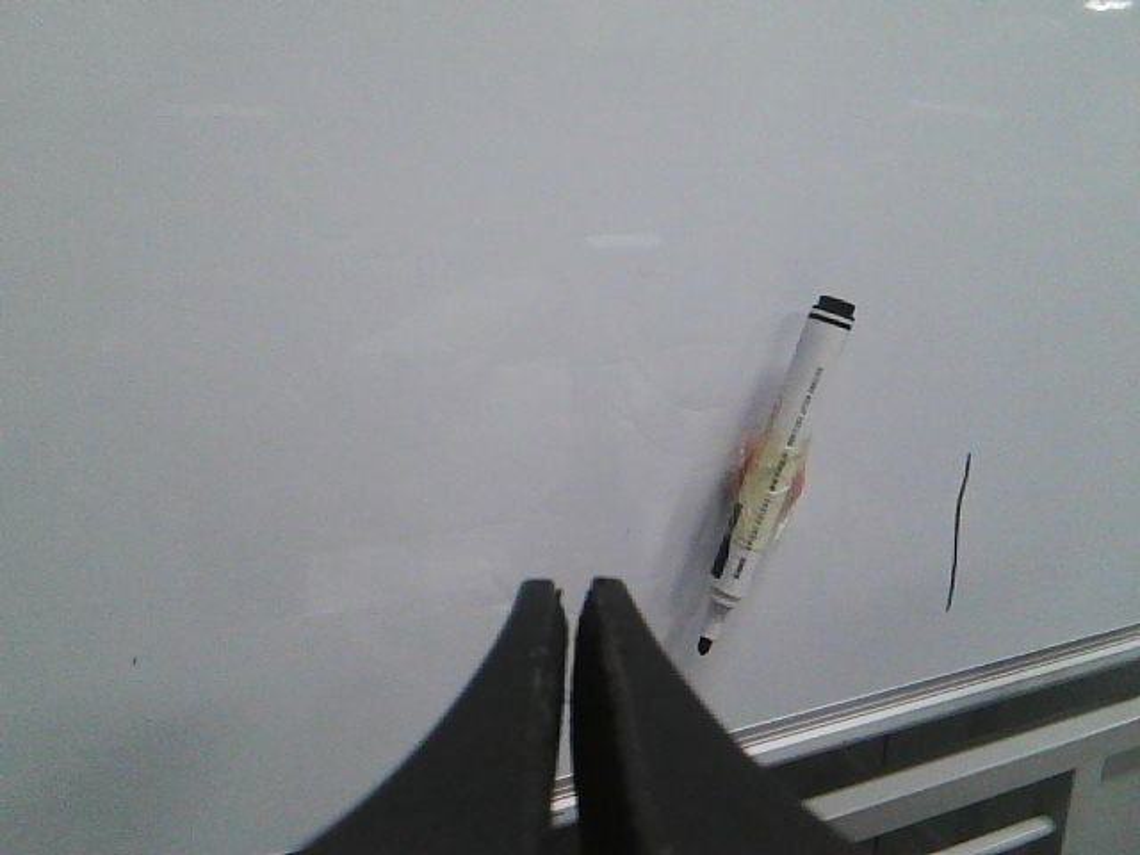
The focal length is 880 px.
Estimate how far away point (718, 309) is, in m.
0.312
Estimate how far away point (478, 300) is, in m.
0.281
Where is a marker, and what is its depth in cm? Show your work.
Position in the image: (766, 497)
Edge pixels: (718, 637), (832, 297)
Apparent size = √((832 − 718)² + (637 − 297)²) = 359 px
Actual size ≈ 13.9 cm
Distance = focal length × actual size ÷ apparent size = 880 × 13.9 ÷ 359 = 34.1 cm
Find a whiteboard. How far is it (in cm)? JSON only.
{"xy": [405, 303], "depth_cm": 27.3}
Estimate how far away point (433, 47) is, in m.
0.258
